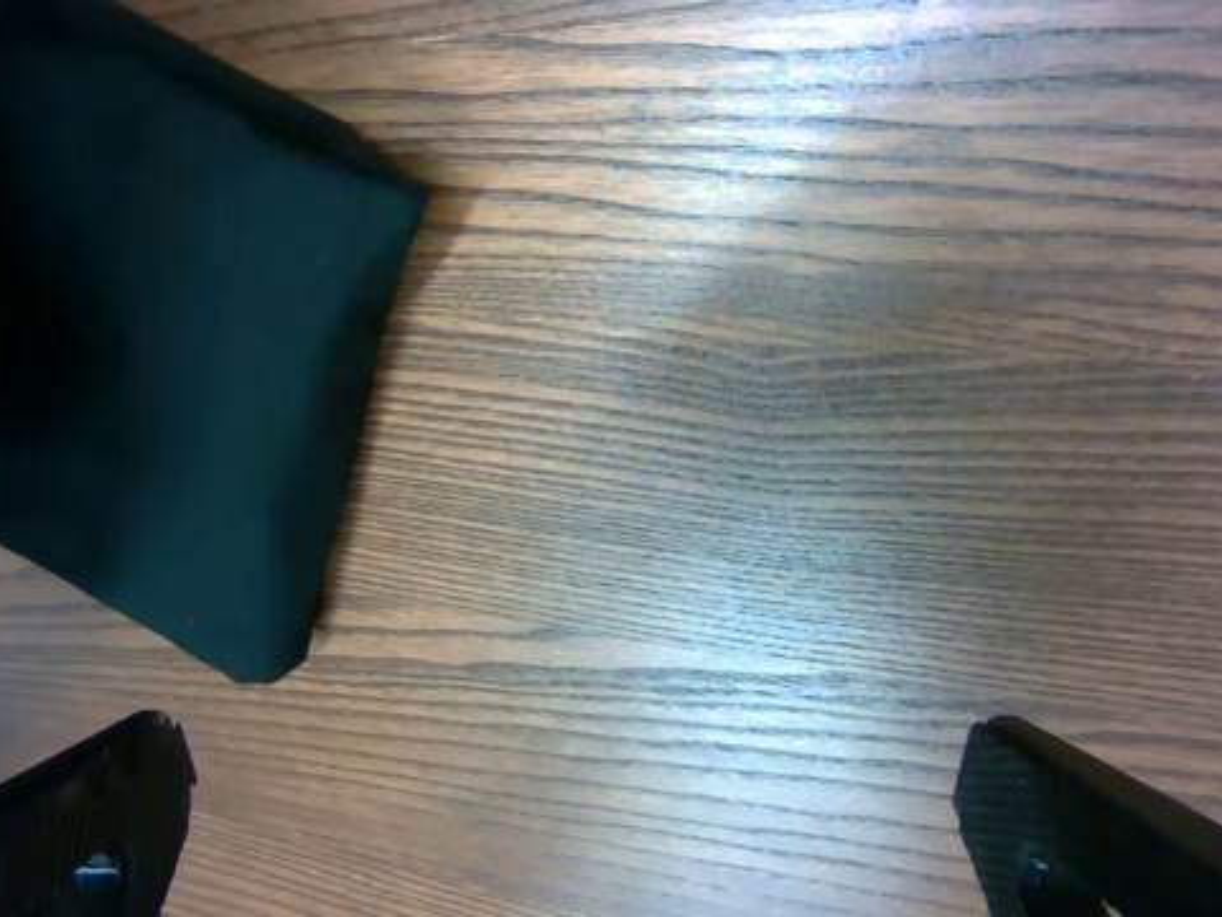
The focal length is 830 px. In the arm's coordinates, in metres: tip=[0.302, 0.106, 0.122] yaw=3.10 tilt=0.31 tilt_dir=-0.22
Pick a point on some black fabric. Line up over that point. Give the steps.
Black fabric: pixel (90, 240)
Spot straight below the gripper: (732, 413)
Gap right in the picture: about -0.192 m
Gap up in the picture: about 0.037 m
Picture right, in the arm's axes = (cos(yaw), sin(yaw)) = (cos(3.10), sin(3.10)) = (-0.999, 0.042)
Picture up, in the arm's axes = (-sin(yaw), cos(yaw)) = (-0.042, -0.999)
Move = gap right * picture right + gap up * picture up = -0.192 * (-0.999, 0.042) + 0.037 * (-0.042, -0.999) = (0.190, -0.045) m
Goal = tip + move = (0.302, 0.106) + (0.190, -0.045) = (0.492, 0.061) m
Distance to move = sqrt(0.190^2 + (-0.045)^2) = 0.195 m
Lined up before the move (within 0.02 m)? 0.195 >= 0.02, so no
